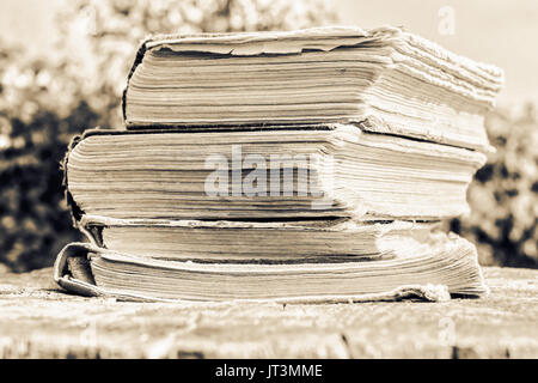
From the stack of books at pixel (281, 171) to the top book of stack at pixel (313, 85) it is 4.1 cm.
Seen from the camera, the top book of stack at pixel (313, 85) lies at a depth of 43.8 cm.
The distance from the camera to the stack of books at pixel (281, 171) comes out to 42.8 cm.
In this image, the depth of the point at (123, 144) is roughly 46.1 cm.
